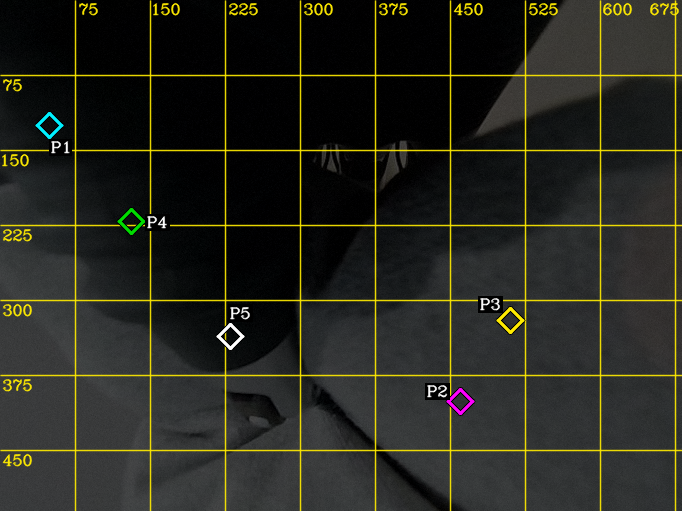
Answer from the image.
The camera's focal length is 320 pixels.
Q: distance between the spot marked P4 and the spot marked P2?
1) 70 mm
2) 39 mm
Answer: 1
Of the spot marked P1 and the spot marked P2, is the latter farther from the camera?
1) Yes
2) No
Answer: 1
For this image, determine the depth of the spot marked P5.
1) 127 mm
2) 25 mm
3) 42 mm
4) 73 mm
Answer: 4
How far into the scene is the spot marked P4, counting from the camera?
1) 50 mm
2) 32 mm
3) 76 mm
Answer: 1
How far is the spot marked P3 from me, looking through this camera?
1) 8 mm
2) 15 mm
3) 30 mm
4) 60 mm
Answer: 4
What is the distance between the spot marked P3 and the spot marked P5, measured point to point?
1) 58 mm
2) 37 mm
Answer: 1
